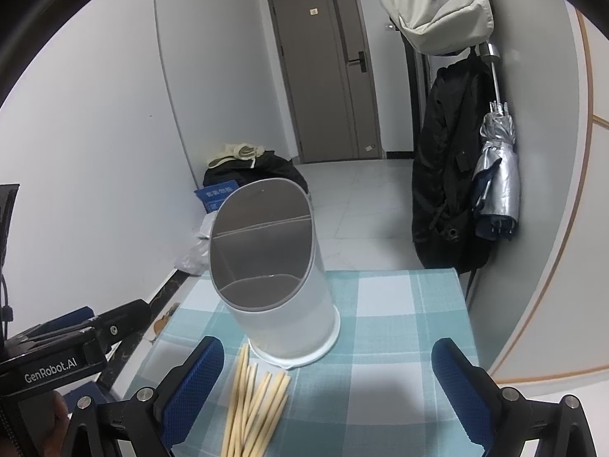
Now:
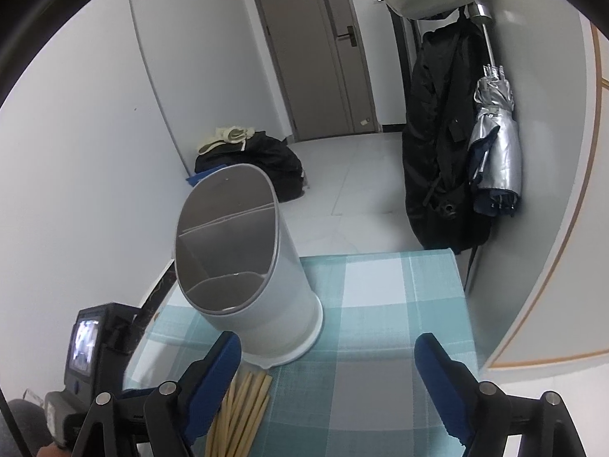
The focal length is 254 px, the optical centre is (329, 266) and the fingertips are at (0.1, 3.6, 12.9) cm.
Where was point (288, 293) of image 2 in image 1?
[314, 298]
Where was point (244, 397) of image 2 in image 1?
[263, 395]
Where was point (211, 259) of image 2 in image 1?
[241, 263]
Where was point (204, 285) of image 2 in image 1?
[238, 285]
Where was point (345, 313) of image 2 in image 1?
[359, 321]
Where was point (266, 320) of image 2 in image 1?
[294, 320]
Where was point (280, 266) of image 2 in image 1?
[313, 272]
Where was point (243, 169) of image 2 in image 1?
[279, 182]
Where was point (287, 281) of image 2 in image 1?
[315, 286]
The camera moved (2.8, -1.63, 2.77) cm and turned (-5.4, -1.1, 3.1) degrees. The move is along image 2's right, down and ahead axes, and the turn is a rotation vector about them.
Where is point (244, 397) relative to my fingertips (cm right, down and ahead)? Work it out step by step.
Same point in image 1: (263, 395)
Lens distortion: too large to triangulate
Depth by eye ≈ 22.9 cm
Right of the camera ≈ -8.9 cm
Down from the camera ≈ 13.6 cm
From the fingertips = (right, down, depth) − fingertips = (-8.9, 13.6, 22.9) − (0.1, 3.6, 12.9) = (-9.0, 10.0, 10.0) cm
Between the fingers? no
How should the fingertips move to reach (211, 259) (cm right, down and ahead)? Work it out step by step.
Same point in image 1: (241, 263)
Lens distortion: too large to triangulate
Depth by eye ≈ 23.3 cm
Right of the camera ≈ -11.8 cm
Down from the camera ≈ -0.7 cm
From the fingertips = (right, down, depth) − fingertips = (-11.8, -0.7, 23.3) − (0.1, 3.6, 12.9) = (-11.9, -4.3, 10.4) cm
Between the fingers? no
